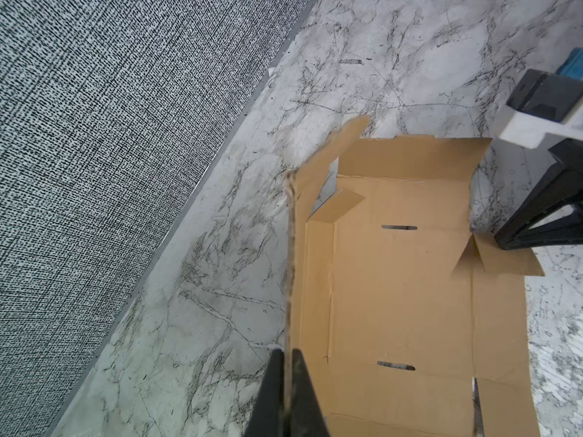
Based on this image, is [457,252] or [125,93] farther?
[125,93]

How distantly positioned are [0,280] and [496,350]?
59.2 centimetres

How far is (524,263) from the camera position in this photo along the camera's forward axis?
9.73 inches

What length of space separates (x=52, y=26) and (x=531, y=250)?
55.0 cm

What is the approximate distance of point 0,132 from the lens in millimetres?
259

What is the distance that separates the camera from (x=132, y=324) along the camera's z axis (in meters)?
0.403

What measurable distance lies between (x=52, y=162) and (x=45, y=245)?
11.2cm

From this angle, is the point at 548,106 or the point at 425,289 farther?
the point at 425,289

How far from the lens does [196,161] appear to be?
467mm

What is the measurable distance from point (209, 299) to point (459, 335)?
324 millimetres

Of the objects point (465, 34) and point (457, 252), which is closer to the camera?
point (457, 252)

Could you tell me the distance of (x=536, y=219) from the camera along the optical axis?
22.5 cm

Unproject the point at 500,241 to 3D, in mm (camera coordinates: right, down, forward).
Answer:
(207, 21, 251)

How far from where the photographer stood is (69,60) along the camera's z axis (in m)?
0.283

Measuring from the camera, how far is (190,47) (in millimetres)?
388

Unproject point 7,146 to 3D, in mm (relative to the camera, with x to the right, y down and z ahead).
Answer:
(-324, -77, 268)

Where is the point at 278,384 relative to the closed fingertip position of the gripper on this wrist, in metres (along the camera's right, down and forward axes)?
(0.000, -0.006, -0.023)

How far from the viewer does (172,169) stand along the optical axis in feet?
1.429

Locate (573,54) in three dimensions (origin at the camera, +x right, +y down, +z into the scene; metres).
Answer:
(0.343, -0.189, 0.315)

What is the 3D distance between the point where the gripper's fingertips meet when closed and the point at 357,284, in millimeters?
215

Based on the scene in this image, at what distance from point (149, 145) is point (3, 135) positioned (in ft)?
0.524

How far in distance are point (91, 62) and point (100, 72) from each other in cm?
1.2

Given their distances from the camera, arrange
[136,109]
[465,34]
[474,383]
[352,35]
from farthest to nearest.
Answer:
1. [352,35]
2. [465,34]
3. [136,109]
4. [474,383]

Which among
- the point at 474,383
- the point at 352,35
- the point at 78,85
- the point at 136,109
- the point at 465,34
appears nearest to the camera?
the point at 474,383

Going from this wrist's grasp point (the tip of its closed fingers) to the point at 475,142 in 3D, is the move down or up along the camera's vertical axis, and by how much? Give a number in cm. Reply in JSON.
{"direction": "up", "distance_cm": 12.1}

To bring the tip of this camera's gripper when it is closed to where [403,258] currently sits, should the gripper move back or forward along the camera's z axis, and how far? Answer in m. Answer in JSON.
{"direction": "forward", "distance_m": 0.196}

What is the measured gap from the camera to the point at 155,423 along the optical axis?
0.340 m
